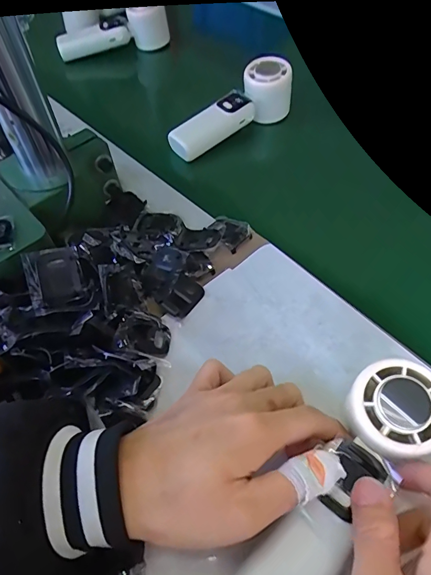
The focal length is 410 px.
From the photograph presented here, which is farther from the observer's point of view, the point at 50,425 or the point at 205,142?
the point at 205,142

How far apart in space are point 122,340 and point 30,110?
0.656 ft

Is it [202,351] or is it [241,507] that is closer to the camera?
[241,507]

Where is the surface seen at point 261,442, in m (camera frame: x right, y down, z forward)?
(0.025, 0.084, 0.223)

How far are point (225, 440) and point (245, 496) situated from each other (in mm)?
29

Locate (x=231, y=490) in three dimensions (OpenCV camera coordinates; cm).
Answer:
(0.8, 10.1, 20.6)

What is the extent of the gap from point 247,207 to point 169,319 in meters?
0.296

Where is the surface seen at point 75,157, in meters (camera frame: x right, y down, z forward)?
(-0.129, -0.120, 0.380)

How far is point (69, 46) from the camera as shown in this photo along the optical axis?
61.1 centimetres

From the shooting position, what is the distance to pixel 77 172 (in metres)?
0.374

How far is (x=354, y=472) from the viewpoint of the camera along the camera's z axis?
0.757 ft

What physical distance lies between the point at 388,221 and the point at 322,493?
1.702 feet

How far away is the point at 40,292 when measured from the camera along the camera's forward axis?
1.035 feet

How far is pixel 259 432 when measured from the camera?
225mm

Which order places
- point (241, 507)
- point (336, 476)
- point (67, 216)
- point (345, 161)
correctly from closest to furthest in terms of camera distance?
point (241, 507) → point (336, 476) → point (67, 216) → point (345, 161)

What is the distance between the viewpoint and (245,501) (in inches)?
8.06

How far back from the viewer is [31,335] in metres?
0.290

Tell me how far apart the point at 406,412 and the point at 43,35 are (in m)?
0.590

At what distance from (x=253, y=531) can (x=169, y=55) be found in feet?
2.238

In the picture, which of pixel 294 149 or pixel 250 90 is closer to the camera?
pixel 250 90

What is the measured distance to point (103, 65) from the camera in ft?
2.238

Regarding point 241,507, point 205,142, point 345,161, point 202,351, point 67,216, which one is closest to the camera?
point 241,507

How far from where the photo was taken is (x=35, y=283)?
1.041 feet
